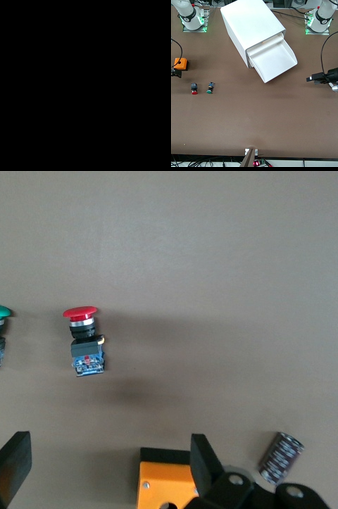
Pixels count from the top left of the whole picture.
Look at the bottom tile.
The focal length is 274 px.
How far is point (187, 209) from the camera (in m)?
0.304
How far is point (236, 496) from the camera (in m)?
0.095
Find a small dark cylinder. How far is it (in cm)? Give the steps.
Pixel: (279, 458)
Edge pixels: (265, 480), (292, 437)
Size in the image = √((292 - 265)² + (480 - 437)²) = 51 px
Actual size ≈ 6.6 cm
Depth = focal length × actual size / size in the image = 274 × 6.6 / 51 = 35.5 cm
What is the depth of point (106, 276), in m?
0.322
